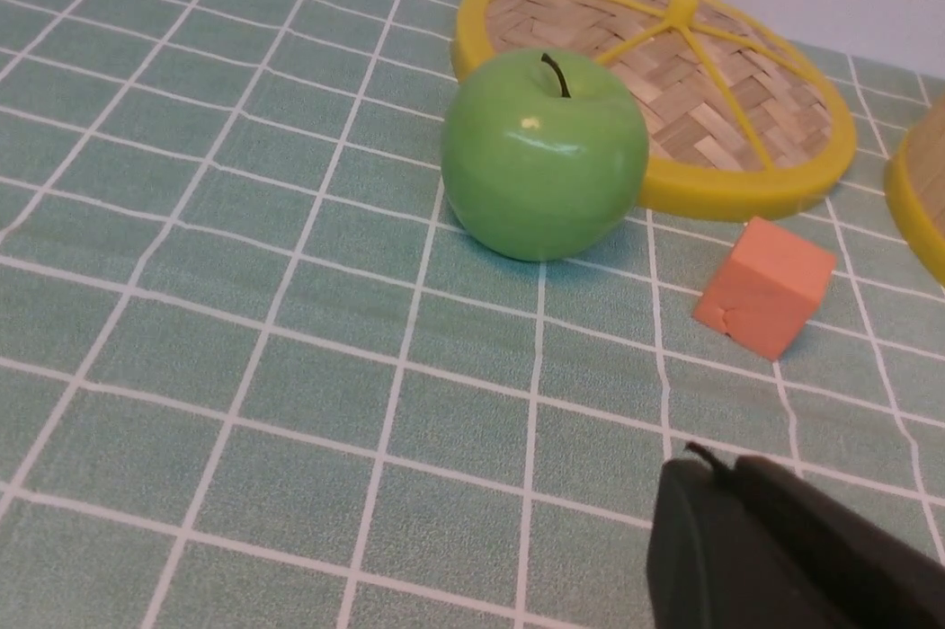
* **the orange cube at (764,287) width estimate (cm):** 4
* **the orange cube at (764,287) vs the woven lid at (724,99) farther:** woven lid
* **the green apple at (544,157) width (cm):** 8
* **direct distance the green apple at (544,157)–the woven lid at (724,99) (cm):** 17
